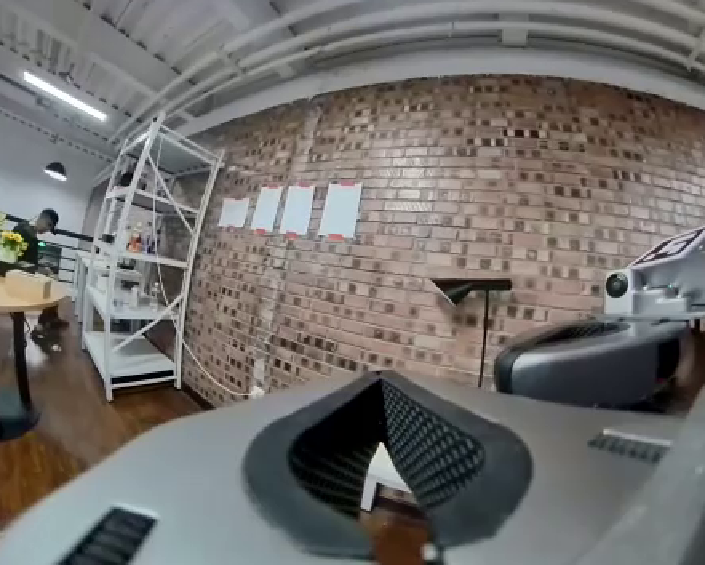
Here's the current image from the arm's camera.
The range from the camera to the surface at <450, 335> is 96.6 cm.
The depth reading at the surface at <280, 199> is 142.2 cm.
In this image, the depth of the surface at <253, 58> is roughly 125.7 cm.
